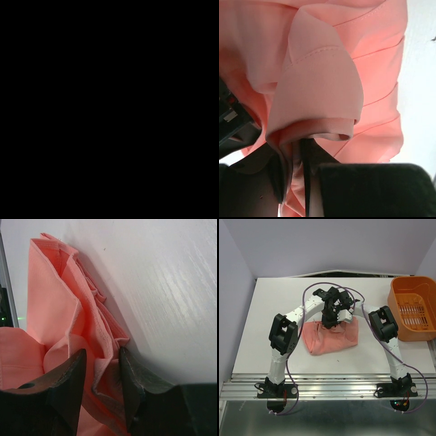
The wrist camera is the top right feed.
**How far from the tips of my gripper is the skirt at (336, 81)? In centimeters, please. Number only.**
5.9

